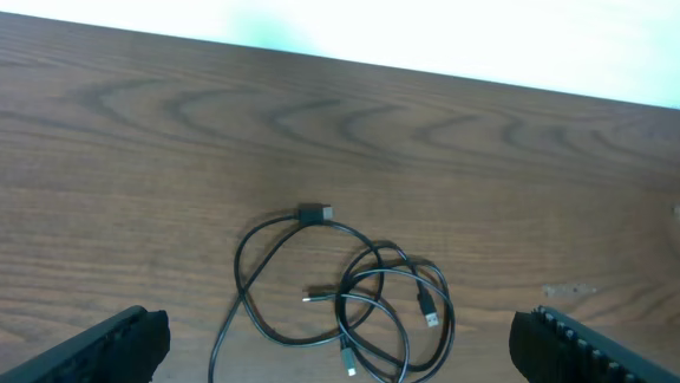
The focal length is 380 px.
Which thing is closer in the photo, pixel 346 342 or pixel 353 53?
pixel 346 342

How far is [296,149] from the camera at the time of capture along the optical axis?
46.4 centimetres

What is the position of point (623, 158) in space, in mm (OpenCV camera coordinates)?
(444, -51, 590)

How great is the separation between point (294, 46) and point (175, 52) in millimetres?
147

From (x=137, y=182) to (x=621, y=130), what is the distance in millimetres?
706

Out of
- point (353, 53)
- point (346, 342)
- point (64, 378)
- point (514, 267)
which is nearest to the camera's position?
point (64, 378)

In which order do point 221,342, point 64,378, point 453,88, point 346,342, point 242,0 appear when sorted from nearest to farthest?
point 64,378 → point 221,342 → point 346,342 → point 242,0 → point 453,88

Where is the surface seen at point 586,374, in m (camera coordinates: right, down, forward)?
(0.045, 0.033, 0.068)

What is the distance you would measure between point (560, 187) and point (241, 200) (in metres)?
0.437

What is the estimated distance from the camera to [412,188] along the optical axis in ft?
1.583

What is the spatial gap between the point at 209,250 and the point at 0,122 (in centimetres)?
25.3

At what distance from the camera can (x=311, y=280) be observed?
1.357ft

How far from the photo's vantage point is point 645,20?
47.1 centimetres

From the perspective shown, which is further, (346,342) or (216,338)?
(346,342)

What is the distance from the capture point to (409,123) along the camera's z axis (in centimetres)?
51.6

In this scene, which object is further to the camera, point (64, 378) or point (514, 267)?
point (514, 267)

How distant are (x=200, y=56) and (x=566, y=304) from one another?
0.554m

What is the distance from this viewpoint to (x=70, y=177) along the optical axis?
1.290 feet

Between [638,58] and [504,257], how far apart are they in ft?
1.153

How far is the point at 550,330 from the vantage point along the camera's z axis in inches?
3.17

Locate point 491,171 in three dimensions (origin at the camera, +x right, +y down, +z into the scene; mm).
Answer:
(207, -27, 520)

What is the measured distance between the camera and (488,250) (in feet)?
1.564

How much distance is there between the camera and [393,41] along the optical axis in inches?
19.66
